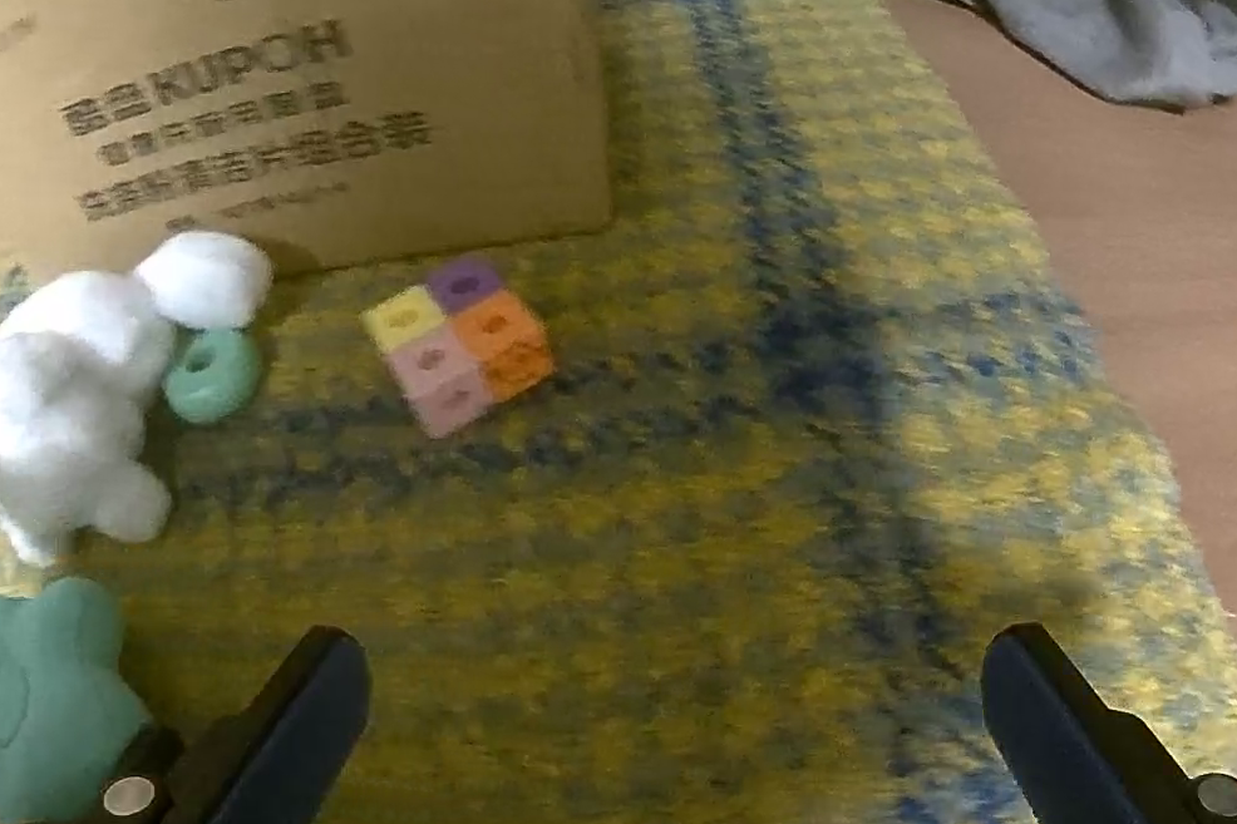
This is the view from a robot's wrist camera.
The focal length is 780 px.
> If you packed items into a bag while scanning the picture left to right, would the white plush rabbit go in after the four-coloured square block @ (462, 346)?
No
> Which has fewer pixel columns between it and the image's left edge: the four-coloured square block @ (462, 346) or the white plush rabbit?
The white plush rabbit
